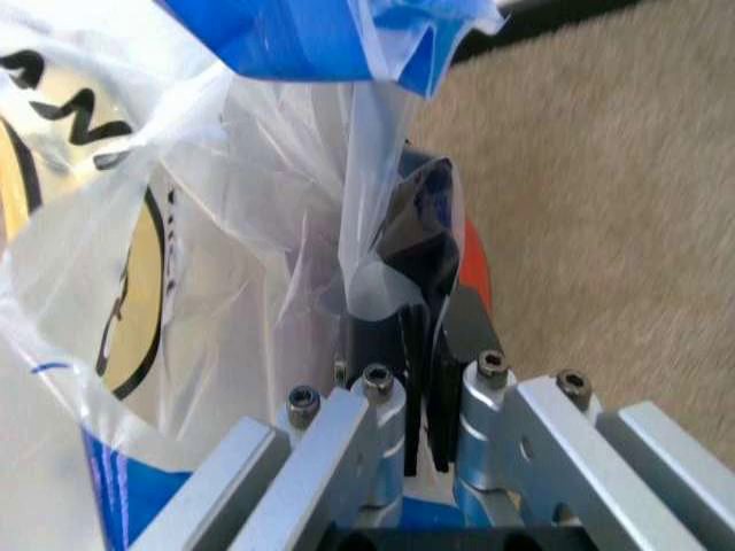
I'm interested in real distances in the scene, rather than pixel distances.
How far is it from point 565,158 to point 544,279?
0.105m

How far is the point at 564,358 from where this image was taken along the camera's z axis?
1.212 ft

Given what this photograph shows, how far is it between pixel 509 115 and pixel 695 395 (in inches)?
11.00

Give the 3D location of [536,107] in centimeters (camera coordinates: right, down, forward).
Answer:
(20.3, -14.9, 43.1)

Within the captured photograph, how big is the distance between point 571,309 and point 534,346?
45 millimetres

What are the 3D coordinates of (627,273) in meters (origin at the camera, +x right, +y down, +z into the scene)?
(0.259, -0.003, 0.360)

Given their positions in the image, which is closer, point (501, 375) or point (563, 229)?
point (501, 375)

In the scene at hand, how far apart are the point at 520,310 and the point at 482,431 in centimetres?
33.8

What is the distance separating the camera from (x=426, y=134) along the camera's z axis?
489 mm

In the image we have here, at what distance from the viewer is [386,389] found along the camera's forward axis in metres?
0.088

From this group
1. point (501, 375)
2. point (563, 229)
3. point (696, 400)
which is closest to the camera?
point (501, 375)

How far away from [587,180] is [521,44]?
6.09 inches

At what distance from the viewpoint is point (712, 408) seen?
0.313 metres

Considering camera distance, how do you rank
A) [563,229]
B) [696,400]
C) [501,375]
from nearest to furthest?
[501,375] < [696,400] < [563,229]

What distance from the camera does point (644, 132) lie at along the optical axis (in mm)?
378

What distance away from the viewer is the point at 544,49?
438mm

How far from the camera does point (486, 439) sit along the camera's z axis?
8.9cm

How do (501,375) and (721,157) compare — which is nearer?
(501,375)

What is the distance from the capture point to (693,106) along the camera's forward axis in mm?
363

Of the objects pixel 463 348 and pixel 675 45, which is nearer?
pixel 463 348

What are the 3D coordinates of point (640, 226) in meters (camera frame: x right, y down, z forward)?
(0.274, -0.038, 0.363)

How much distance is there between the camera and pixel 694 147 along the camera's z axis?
1.170 feet

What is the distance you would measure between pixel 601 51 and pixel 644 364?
258 millimetres
